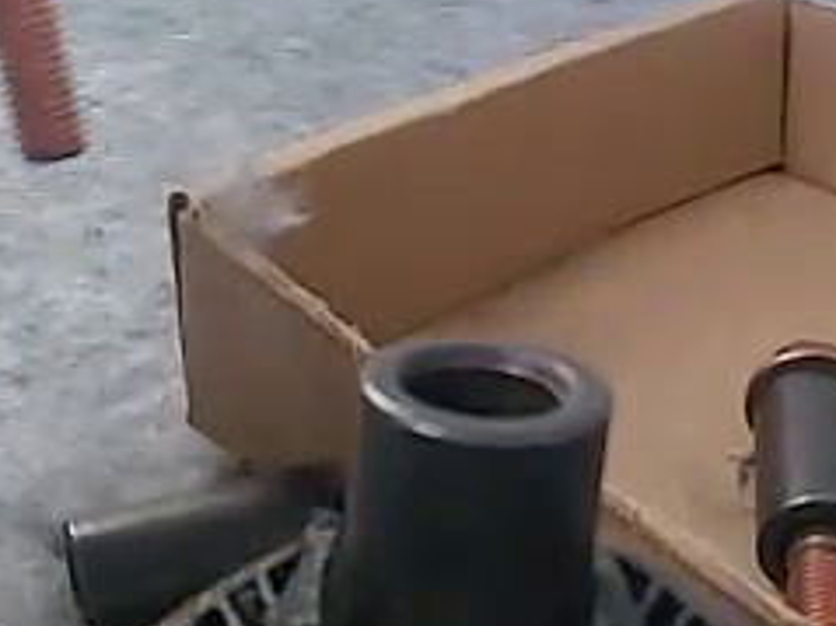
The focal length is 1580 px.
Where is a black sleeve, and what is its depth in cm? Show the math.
Position in the image: (463, 575)
Edge pixels: (323, 588), (591, 612)
Apparent span = sqrt((591 - 323)**2 + (612 - 588)**2) = 269 px
Real span ~ 1.9 cm
Distance = focal length * real span / apparent span = 1580 * 1.9 / 269 = 11.2 cm
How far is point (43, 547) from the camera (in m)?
0.218
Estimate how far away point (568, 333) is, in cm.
28.0
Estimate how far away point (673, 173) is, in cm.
31.5
